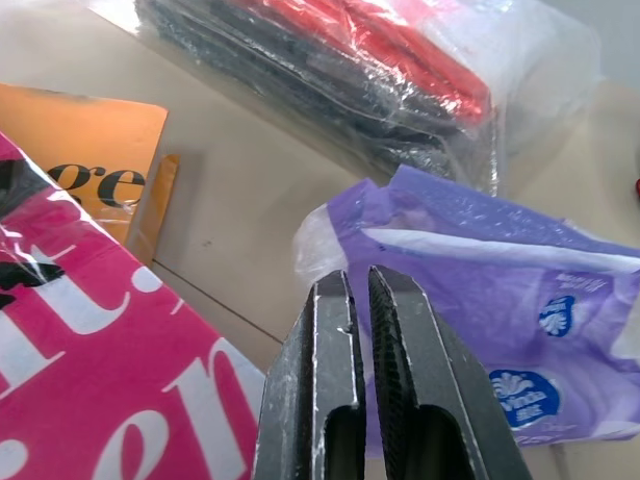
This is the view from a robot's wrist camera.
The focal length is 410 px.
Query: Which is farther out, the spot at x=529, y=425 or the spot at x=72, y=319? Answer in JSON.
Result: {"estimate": "spot at x=529, y=425"}
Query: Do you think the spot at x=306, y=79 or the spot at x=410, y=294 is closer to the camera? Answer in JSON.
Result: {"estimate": "spot at x=410, y=294"}
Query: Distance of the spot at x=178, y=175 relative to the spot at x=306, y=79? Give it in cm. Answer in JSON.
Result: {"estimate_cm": 9.0}
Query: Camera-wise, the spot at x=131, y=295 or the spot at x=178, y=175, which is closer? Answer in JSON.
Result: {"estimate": "spot at x=131, y=295"}
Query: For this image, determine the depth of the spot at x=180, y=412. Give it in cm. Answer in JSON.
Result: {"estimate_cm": 10.7}
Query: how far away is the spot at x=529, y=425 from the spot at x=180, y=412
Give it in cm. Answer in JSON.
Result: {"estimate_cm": 11.0}
